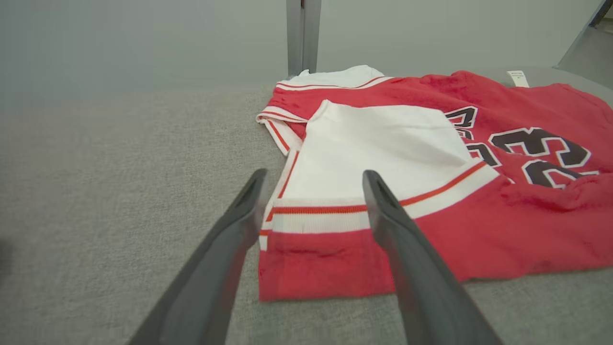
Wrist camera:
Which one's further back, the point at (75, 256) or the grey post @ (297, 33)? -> the grey post @ (297, 33)
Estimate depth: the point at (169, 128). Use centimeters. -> roughly 21.9 cm
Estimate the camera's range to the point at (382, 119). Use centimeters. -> roughly 18.6 cm
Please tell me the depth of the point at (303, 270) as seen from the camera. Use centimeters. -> roughly 12.7 cm
